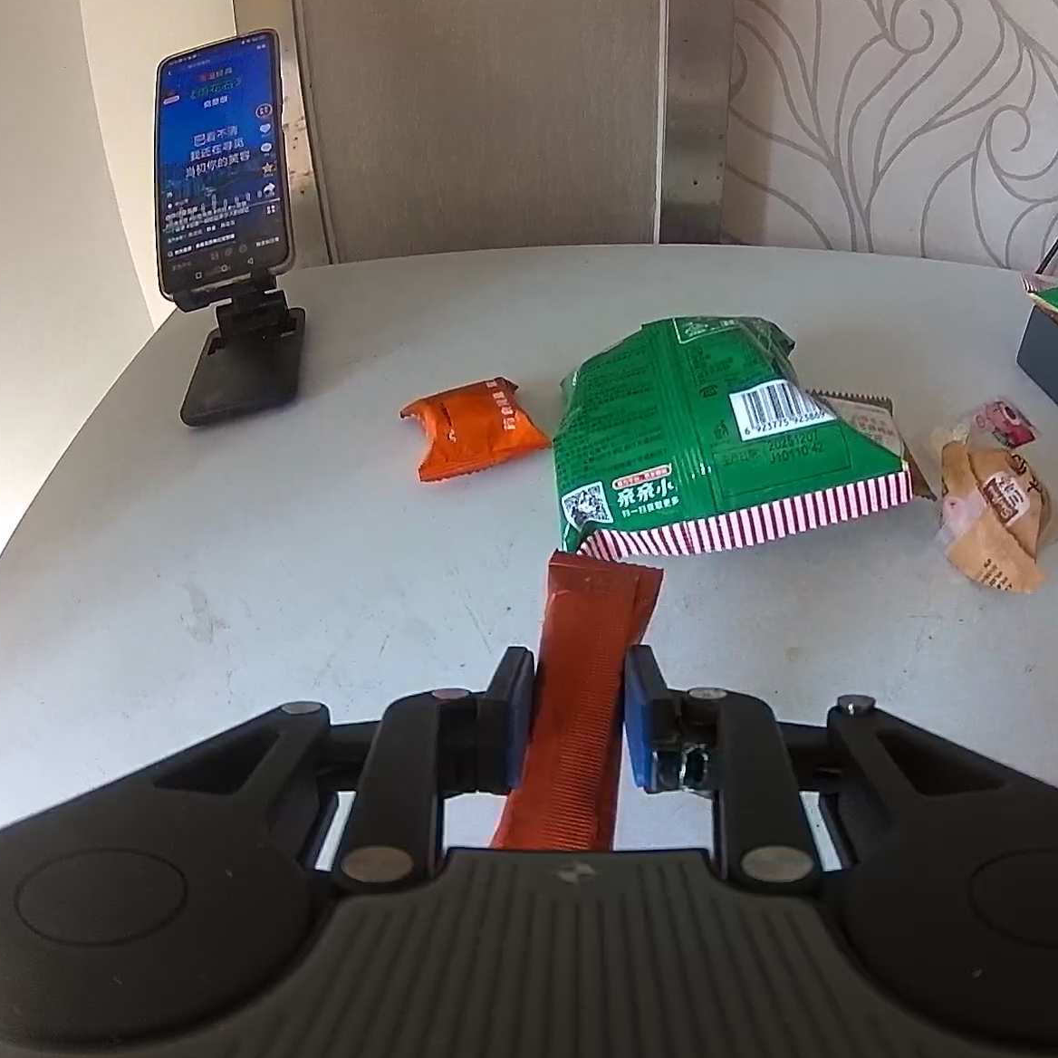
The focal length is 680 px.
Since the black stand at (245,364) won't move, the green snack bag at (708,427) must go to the left in the image to meet it.
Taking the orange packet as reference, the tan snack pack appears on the right side in the photo.
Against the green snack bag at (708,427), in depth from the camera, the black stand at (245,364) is farther.
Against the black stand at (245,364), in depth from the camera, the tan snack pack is closer.
